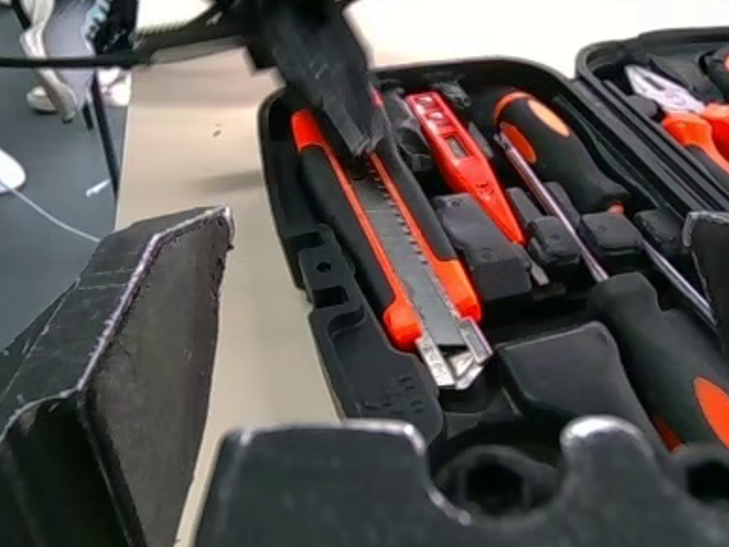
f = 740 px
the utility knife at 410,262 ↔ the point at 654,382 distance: 3 inches
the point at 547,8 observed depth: 18 inches
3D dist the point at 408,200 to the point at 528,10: 11 inches
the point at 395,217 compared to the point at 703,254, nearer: the point at 703,254
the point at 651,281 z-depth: 10 inches
